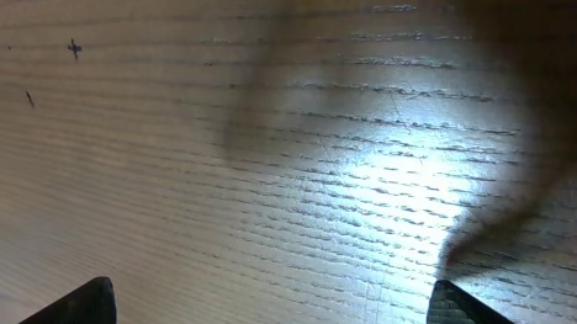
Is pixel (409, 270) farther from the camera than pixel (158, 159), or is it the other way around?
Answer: Pixel (158, 159)
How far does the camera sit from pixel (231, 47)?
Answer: About 0.095 meters
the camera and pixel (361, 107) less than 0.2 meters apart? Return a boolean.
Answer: True
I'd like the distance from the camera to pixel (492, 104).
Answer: About 0.077 meters
